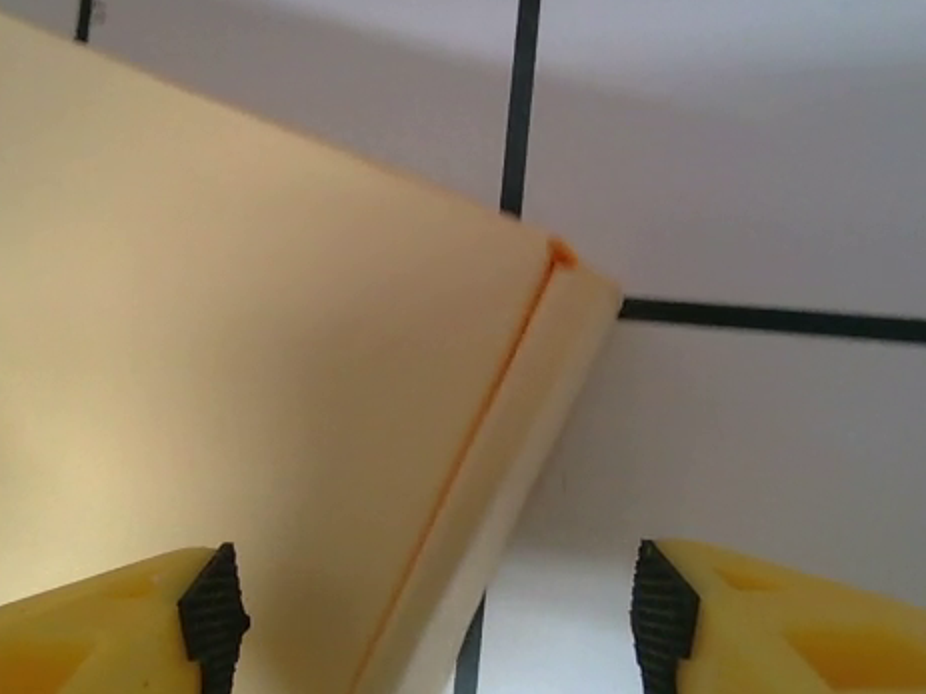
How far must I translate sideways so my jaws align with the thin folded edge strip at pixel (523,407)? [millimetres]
Right by 11 millimetres.
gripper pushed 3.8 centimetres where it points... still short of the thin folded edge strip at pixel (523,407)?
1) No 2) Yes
1)
